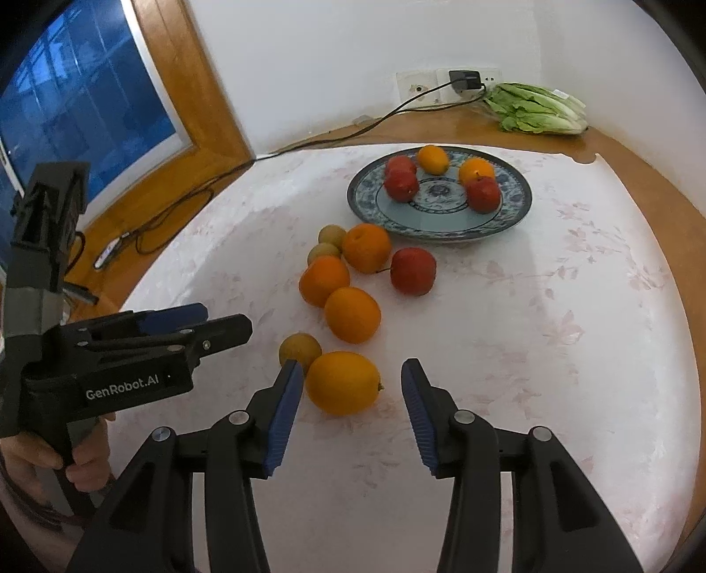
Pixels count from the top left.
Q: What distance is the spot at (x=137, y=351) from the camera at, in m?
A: around 0.087 m
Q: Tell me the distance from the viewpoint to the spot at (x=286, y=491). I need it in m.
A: around 0.119 m
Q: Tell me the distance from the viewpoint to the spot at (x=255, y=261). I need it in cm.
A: around 24.6 cm
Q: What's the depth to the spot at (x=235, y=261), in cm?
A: around 25.5 cm
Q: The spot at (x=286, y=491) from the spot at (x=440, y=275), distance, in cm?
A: around 17.1 cm
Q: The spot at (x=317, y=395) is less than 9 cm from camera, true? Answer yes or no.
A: no
